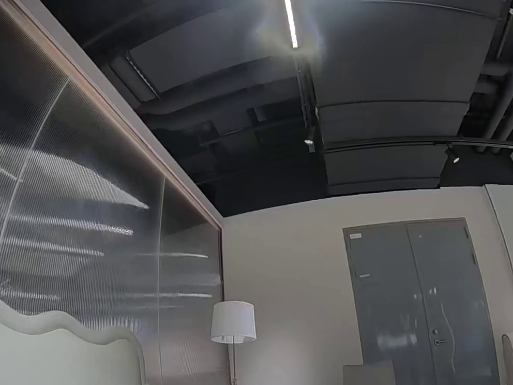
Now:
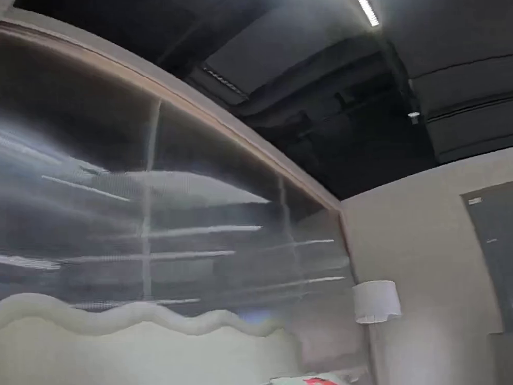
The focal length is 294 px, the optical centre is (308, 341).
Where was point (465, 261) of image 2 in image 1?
[334, 292]
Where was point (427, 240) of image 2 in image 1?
[301, 268]
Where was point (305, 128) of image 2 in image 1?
[210, 138]
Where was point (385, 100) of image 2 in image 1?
[296, 124]
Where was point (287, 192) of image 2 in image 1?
[166, 201]
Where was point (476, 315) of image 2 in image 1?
[339, 346]
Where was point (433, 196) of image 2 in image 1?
[315, 226]
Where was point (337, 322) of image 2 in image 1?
[199, 339]
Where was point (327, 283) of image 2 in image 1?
[195, 299]
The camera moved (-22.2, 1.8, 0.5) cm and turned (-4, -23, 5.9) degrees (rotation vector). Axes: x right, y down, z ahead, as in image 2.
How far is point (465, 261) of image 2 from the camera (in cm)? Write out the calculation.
Same point in image 1: (334, 292)
Lens distortion: too large to triangulate
Estimated depth ≈ 259.4 cm
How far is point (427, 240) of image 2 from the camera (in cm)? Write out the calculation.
Same point in image 1: (301, 268)
Lens distortion: too large to triangulate
Estimated depth ≈ 278.3 cm
